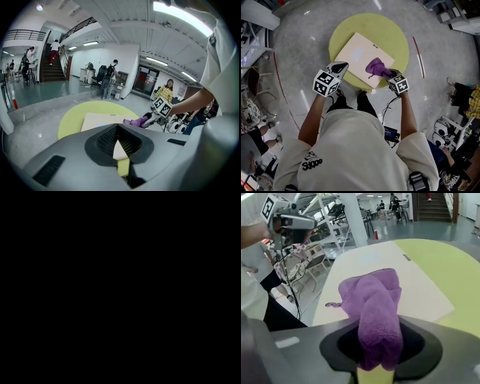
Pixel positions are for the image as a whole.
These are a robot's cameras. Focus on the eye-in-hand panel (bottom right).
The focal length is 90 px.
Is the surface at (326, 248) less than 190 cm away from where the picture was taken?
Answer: No
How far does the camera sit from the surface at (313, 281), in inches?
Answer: 78.6 in
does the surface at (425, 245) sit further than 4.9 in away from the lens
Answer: Yes
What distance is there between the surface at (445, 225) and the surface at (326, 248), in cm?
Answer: 394.8 cm
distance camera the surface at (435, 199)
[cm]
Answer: 138.6 cm
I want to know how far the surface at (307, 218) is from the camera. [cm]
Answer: 17.5 cm
